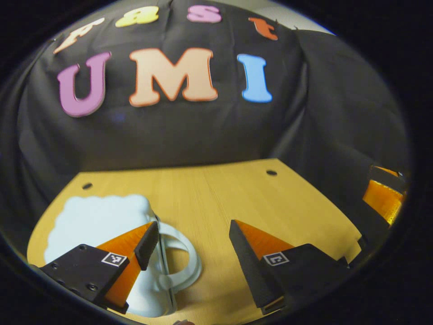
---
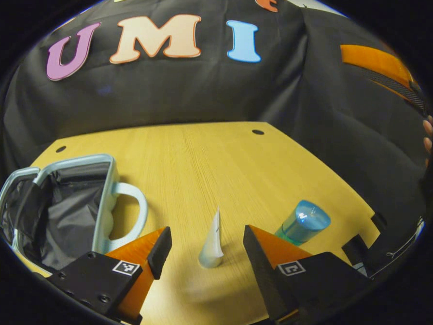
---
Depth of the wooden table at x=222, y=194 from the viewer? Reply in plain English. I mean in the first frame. Roughly 497 mm from the viewpoint.
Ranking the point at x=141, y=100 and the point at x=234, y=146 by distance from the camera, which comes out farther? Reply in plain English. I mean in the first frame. The more distant is the point at x=234, y=146.
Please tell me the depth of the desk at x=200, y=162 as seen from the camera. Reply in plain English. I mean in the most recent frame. I'd say 400 mm.
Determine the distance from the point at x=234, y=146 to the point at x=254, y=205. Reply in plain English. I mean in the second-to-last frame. Around 348 mm, point to point.
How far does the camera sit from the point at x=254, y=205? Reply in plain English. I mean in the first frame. The depth is 451 mm.
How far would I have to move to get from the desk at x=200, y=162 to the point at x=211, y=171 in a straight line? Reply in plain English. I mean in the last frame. About 48 mm apart.
